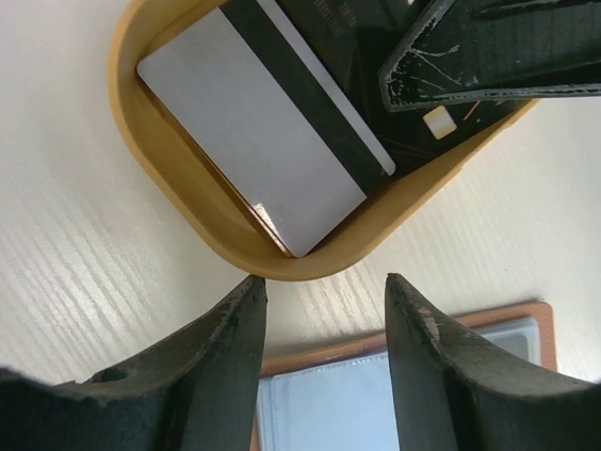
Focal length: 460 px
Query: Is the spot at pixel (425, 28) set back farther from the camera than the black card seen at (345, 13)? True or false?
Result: False.
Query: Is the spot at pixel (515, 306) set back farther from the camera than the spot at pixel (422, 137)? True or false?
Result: True.
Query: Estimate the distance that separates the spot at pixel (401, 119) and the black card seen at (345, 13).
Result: 4.5 centimeters.
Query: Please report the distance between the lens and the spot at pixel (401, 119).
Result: 17.8 centimeters.
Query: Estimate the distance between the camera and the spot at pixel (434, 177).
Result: 16.1 centimeters.
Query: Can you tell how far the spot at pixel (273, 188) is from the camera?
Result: 16.7 centimeters.
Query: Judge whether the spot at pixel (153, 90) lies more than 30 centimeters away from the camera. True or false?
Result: False.
